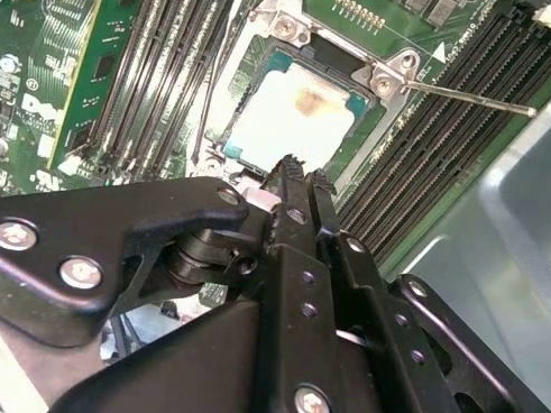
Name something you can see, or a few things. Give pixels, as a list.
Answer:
- thin locking lever (470, 98)

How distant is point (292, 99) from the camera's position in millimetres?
188

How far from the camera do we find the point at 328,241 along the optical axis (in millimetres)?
130

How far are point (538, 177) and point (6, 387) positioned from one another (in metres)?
0.199

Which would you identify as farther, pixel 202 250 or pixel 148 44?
pixel 148 44

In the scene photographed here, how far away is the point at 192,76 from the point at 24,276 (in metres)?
0.144

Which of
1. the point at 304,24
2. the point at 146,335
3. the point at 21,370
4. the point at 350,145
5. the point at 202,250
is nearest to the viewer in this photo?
the point at 21,370

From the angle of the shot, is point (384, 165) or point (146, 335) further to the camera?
point (146, 335)

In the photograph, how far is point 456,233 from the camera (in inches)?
8.42

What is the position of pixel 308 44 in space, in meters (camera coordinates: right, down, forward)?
(0.013, -0.065, 0.181)

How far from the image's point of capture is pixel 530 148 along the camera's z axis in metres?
0.199

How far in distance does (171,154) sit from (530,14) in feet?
0.517

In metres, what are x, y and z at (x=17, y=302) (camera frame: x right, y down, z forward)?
(-0.037, 0.014, 0.062)

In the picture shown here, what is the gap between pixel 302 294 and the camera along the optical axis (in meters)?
0.085

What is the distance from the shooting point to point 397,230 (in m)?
0.229

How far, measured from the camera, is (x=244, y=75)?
7.45 inches

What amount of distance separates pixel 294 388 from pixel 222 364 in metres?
0.013

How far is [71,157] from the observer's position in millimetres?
193
